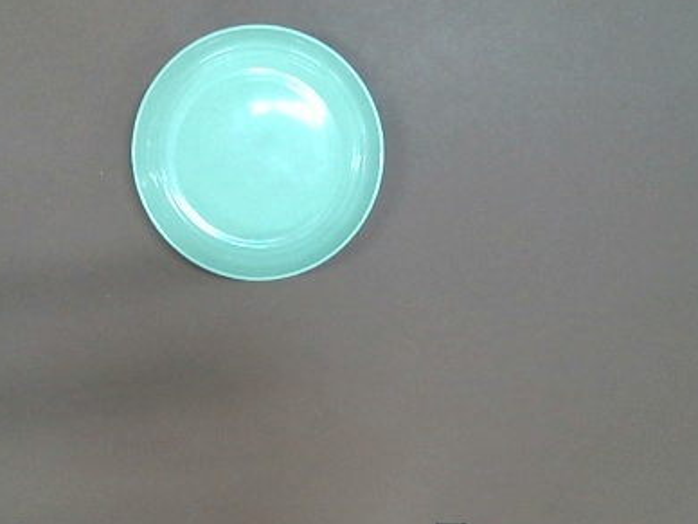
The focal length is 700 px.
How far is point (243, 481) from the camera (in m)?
0.63
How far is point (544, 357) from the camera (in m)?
0.60
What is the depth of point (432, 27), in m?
0.55
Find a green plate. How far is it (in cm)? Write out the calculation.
Location: (258, 152)
Opposite edges: (258, 24), (258, 280)
Span in the image = 280 - 24 = 256 px
Real span ≈ 20.0 cm
Distance = focal length × real span / span in the image = 700 × 20.0 / 256 = 54.7 cm
